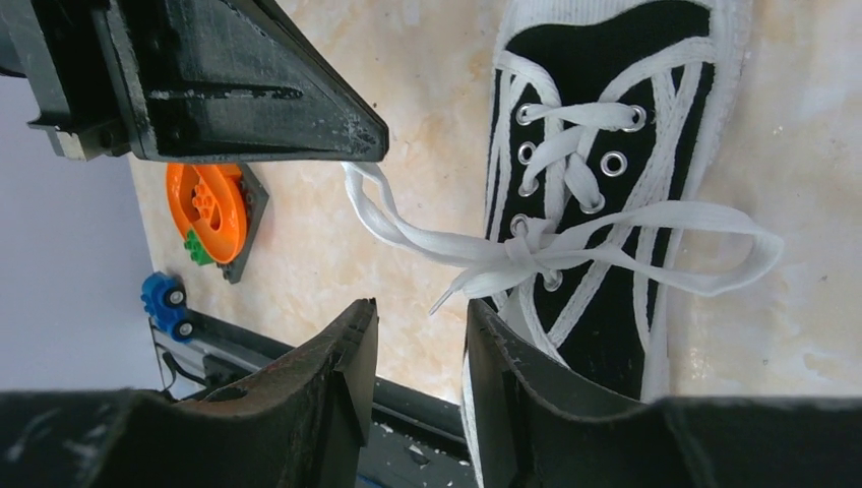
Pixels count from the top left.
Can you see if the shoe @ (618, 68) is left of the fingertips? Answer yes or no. no
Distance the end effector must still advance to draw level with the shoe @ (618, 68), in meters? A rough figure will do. 0.06
